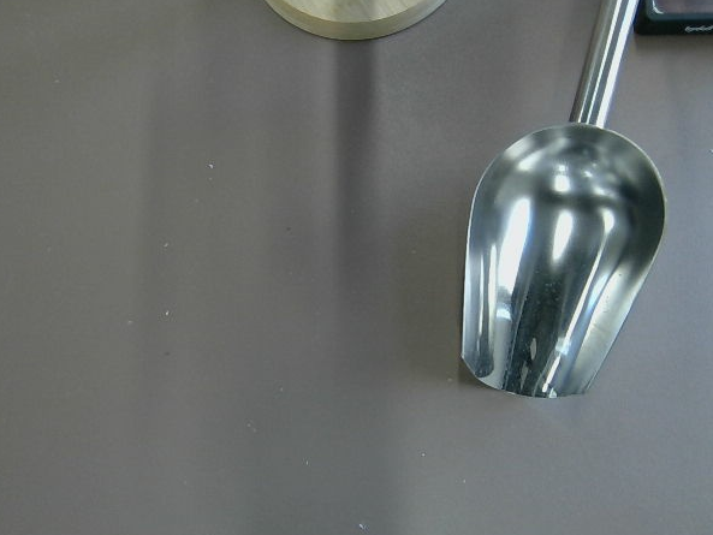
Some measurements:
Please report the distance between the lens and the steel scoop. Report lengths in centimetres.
about 30.5cm

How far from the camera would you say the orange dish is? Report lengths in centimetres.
I don't see an orange dish.

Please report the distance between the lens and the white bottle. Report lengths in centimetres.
I don't see any white bottle in this image.

